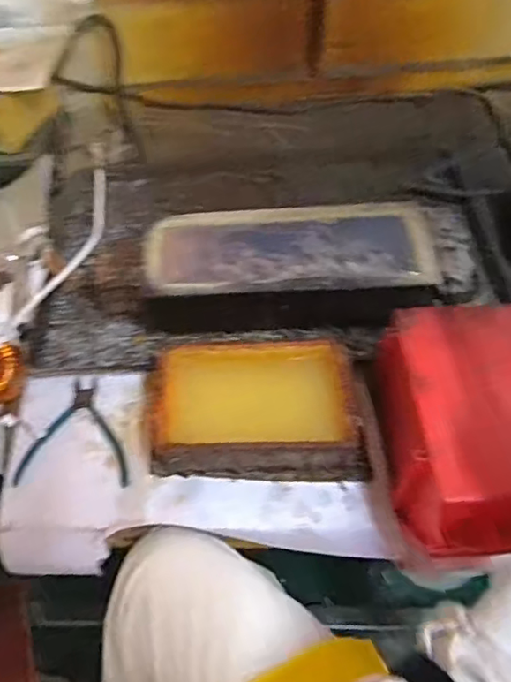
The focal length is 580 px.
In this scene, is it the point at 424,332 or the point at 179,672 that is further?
the point at 424,332

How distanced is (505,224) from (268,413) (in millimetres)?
514

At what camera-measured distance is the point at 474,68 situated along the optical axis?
111.6 cm

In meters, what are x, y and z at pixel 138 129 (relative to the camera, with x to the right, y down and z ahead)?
(-0.212, -0.376, 1.024)

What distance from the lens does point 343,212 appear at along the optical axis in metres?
0.752

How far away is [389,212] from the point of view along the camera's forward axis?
749 millimetres

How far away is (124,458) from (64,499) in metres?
0.076

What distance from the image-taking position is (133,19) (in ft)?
3.190

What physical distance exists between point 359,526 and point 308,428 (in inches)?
4.39

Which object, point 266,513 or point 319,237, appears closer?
point 266,513

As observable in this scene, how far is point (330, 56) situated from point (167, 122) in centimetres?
30.9

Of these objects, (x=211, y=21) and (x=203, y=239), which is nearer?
(x=203, y=239)

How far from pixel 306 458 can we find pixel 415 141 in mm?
699

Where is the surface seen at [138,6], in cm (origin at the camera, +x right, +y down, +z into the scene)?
(-19.9, -55.8, 96.4)

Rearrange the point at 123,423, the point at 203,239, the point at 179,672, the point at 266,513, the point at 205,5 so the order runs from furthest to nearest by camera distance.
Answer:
the point at 205,5 → the point at 203,239 → the point at 123,423 → the point at 266,513 → the point at 179,672

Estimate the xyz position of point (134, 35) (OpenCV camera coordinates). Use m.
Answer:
(-0.210, -0.520, 0.984)

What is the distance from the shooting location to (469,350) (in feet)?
1.917

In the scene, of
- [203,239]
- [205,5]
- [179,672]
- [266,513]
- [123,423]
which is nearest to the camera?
[179,672]

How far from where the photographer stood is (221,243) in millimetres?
721

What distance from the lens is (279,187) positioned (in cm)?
93.8

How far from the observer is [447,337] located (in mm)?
593

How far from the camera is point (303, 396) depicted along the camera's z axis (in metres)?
0.636

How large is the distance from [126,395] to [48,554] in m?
0.194
